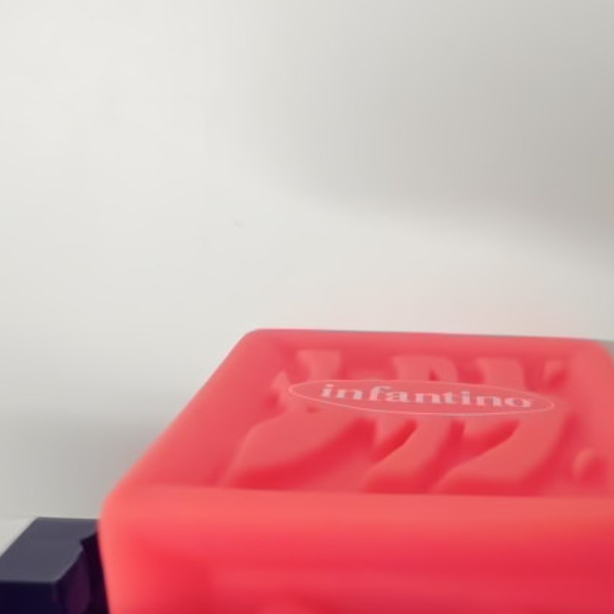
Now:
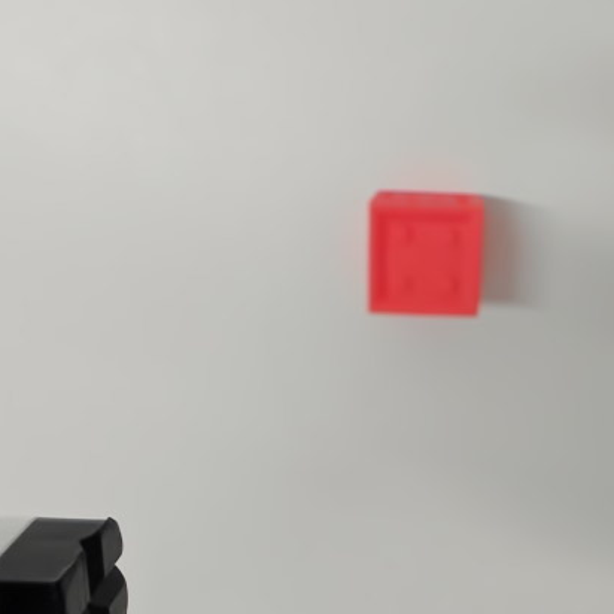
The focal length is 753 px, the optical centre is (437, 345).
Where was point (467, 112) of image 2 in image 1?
[575, 50]
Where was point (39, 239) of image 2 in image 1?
out of view
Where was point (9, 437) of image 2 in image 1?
out of view
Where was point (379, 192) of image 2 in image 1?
[247, 347]
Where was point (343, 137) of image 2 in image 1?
[105, 147]
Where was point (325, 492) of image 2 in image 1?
out of view
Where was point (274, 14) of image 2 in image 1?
out of view
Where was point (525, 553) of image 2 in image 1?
out of view
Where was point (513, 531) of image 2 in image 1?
out of view
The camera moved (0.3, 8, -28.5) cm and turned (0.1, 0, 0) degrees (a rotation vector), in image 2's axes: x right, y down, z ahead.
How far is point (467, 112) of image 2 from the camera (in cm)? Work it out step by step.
In image 1: (575, 50)
Lens distortion: small
With the camera's turn undone = (575, 50) rotated by (-0.1, 0, 0) degrees = (575, 52)
Shift in x = 575 − 467 = 108 px
Pixels from centre = 575 − 437 = 138 px
Depth = (focal length × move right − pixels from centre × move ahead) ÷ shift = (753 × 0.3 − 138 × (-28.5)) ÷ 108 = (225.9 − (-3933)) ÷ 108 = 4158.9 ÷ 108 = 38.5 cm
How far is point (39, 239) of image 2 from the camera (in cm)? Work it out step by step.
In image 1: out of view, so can't triangulate
Depth ≈ 40.3 cm
